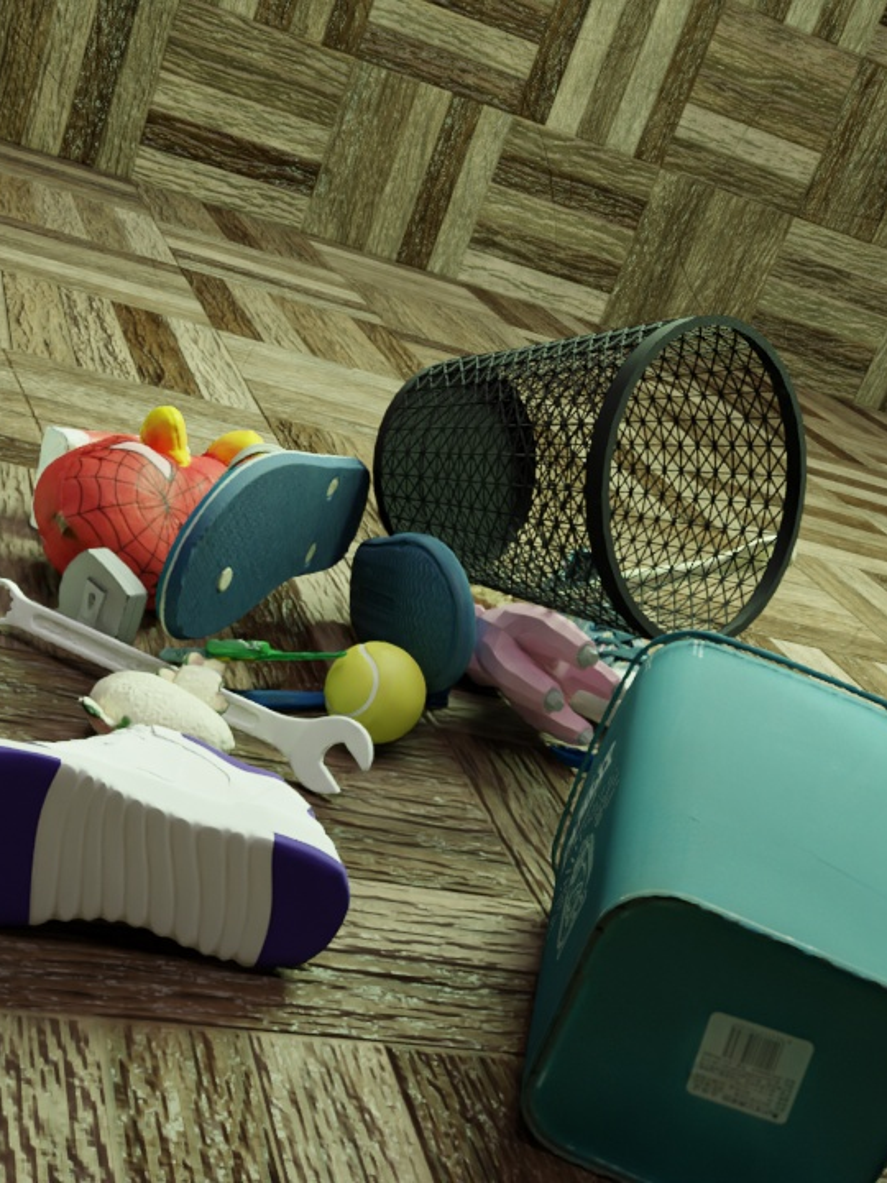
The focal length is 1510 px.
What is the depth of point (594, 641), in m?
1.16
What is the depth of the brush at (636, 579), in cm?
114.8
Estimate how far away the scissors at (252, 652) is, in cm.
95.5
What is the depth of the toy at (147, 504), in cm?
106.8
